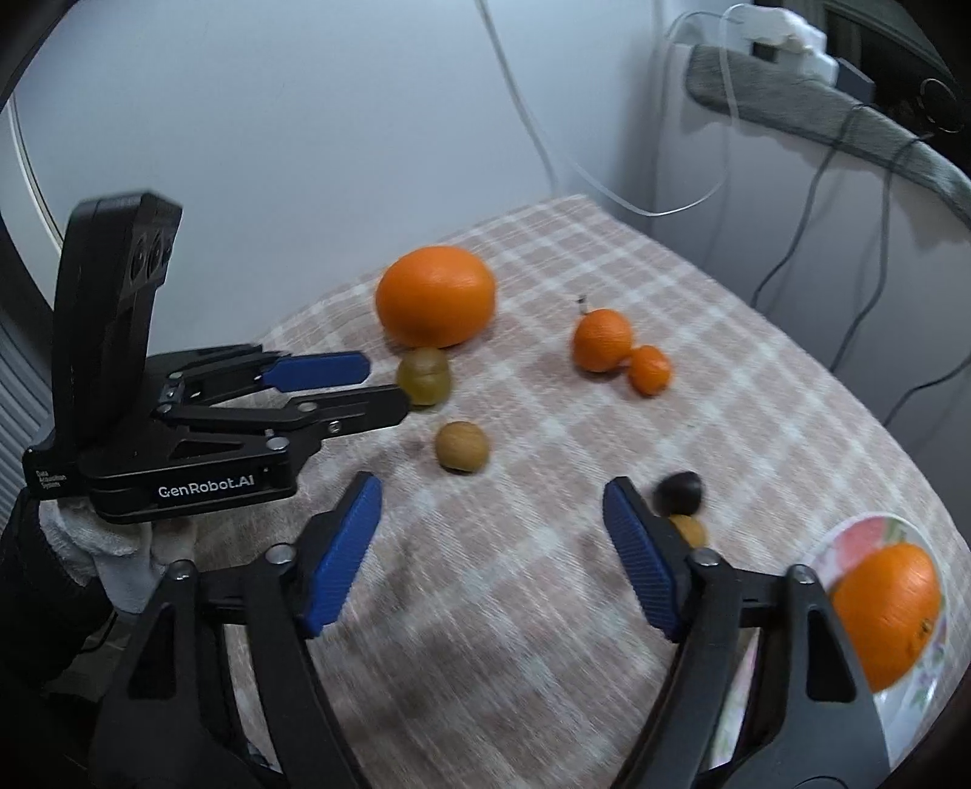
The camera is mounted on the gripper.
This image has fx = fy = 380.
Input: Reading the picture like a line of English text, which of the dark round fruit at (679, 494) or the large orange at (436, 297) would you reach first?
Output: the large orange
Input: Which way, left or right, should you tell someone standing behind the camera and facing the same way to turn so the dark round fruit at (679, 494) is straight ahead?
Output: right
